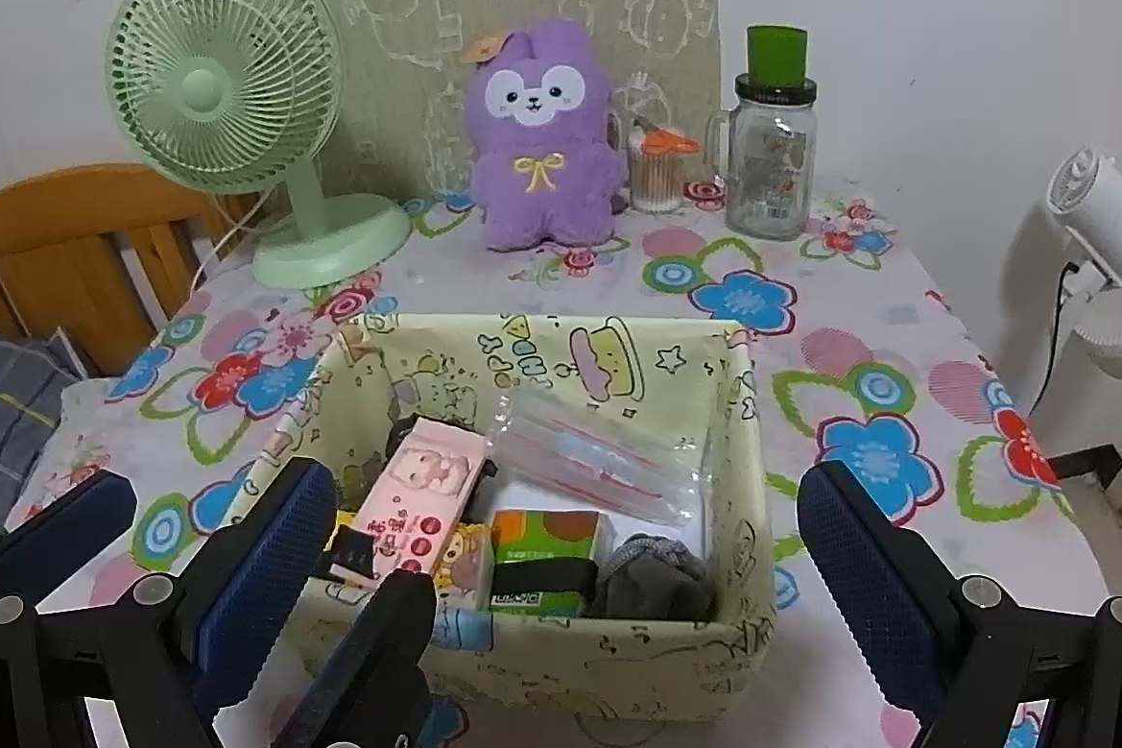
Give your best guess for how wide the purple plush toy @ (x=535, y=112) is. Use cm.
12
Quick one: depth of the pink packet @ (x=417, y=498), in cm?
23
